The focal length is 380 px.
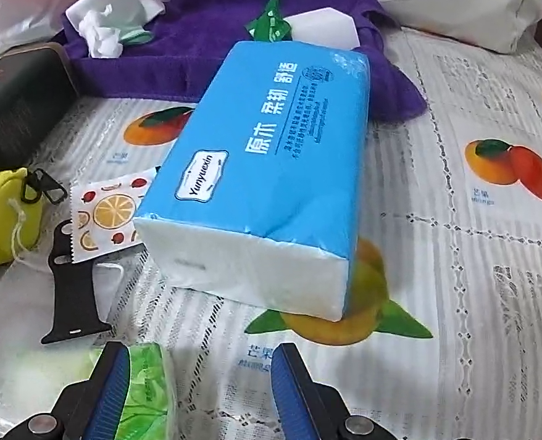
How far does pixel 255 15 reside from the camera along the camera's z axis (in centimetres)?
38.5

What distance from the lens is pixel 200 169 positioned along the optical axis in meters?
0.15

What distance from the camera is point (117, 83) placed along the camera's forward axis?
291 mm

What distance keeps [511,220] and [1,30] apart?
1.963ft

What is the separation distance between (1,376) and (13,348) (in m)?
0.02

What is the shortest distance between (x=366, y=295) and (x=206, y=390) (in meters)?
0.09

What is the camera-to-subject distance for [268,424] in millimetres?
142

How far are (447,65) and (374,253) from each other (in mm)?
247

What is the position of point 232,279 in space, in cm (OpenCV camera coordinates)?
(-1.7, 2.6, 16.3)

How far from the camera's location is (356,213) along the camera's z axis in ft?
0.48

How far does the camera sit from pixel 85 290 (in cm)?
17.2

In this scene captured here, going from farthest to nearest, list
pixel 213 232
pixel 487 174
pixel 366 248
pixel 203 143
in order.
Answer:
pixel 487 174
pixel 366 248
pixel 203 143
pixel 213 232

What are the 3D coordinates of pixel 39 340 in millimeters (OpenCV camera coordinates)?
(-104, 55, 143)

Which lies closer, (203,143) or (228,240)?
(228,240)

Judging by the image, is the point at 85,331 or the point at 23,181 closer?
the point at 85,331

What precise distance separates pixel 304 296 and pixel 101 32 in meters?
0.33

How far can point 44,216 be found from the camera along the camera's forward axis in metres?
0.22

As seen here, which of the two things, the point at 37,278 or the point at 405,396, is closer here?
the point at 405,396

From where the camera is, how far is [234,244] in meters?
0.14

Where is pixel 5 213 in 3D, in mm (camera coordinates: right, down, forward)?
(-161, -7, 192)

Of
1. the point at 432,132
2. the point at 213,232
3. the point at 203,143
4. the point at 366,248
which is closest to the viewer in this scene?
the point at 213,232

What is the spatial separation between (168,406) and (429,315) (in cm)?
12.8

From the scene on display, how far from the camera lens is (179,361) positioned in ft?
0.52
